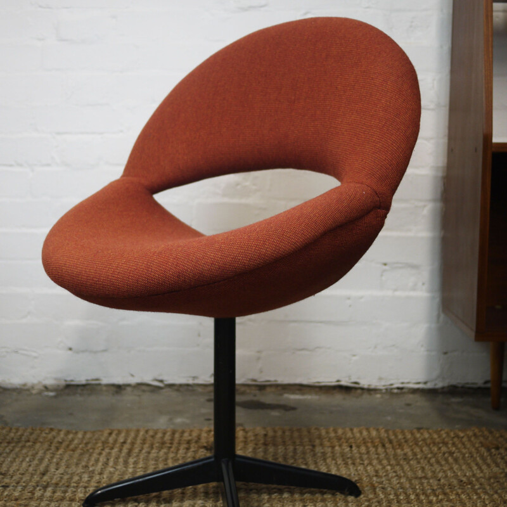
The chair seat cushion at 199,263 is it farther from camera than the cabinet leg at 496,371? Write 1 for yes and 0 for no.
0
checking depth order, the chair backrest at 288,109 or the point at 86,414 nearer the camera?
chair backrest at 288,109
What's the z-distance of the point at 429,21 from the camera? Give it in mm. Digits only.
2037
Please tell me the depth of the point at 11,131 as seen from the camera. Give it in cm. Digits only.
208.5
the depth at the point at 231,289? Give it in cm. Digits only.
125.8
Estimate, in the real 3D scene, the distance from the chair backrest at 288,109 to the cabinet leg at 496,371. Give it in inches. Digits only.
31.7
